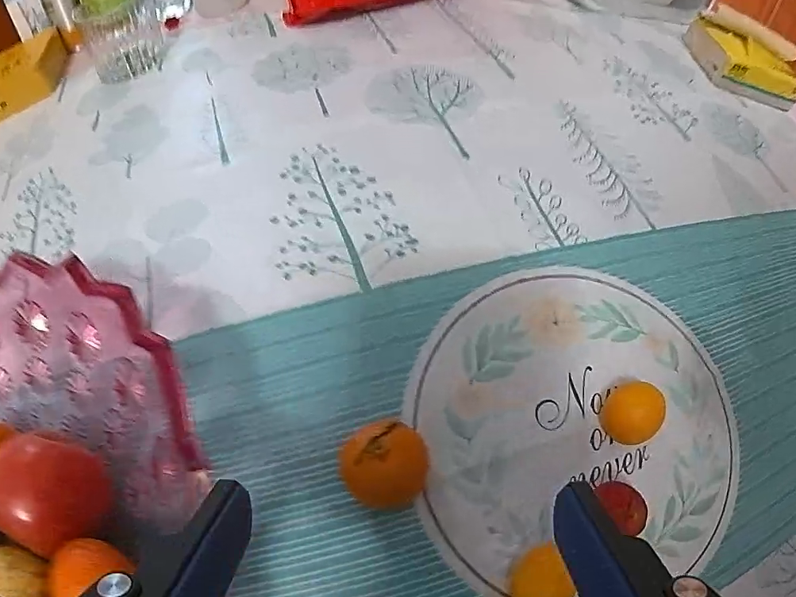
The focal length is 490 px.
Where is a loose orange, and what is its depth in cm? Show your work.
Pixel: (384, 463)
Edge pixels: (383, 419), (383, 510)
Size in the image = 510 - 419 = 91 px
Actual size ≈ 4.0 cm
Depth = focal length · actual size / size in the image = 490 · 4.0 / 91 = 21.5 cm
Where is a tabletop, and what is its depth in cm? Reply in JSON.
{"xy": [319, 140], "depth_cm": 32.1}
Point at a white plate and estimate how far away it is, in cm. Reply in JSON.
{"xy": [701, 379], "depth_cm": 25.7}
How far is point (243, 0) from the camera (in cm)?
41.7
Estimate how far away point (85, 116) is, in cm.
34.4
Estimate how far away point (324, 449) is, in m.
0.235
